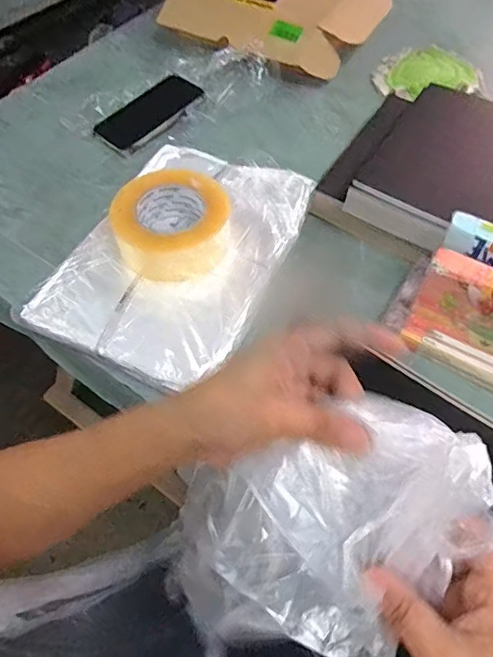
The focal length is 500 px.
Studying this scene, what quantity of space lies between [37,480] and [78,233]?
0.411m

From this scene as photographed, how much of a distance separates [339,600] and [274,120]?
671 mm

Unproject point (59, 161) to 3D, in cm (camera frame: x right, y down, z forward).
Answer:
(-27.7, -24.8, 74.4)

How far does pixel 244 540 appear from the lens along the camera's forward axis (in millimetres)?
276

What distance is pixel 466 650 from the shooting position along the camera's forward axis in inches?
9.38

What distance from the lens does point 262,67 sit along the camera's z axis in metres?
0.762

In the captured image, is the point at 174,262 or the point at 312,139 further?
the point at 312,139

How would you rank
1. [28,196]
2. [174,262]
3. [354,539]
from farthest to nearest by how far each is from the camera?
[28,196] > [174,262] > [354,539]

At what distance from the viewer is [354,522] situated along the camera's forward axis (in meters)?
0.276

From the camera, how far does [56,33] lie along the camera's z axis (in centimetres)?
149.1

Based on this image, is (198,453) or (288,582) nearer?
(288,582)

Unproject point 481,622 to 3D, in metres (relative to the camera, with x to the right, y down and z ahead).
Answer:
(0.115, 0.144, 0.245)

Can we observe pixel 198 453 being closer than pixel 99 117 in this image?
Yes

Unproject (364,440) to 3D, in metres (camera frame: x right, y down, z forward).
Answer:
(0.064, 0.060, 0.271)

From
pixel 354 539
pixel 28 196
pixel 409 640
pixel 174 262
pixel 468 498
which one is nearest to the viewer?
pixel 468 498

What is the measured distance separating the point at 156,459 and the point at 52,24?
1.600 meters

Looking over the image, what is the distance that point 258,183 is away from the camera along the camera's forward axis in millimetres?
641

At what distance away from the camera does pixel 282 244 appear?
0.591m

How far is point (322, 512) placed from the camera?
0.275 metres

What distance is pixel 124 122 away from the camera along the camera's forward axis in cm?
75.3

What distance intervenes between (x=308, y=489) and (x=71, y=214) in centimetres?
53.7

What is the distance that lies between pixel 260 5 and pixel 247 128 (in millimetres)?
237

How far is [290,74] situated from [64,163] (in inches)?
14.40
